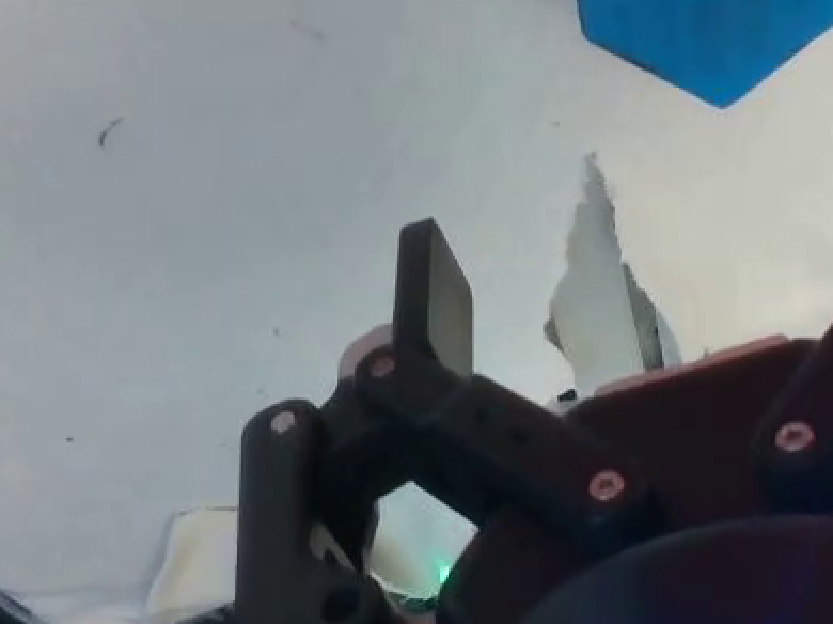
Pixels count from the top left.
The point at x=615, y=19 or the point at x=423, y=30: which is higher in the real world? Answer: point at x=615, y=19
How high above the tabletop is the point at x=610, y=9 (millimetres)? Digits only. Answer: 51
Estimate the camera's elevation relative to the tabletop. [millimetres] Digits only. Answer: 277
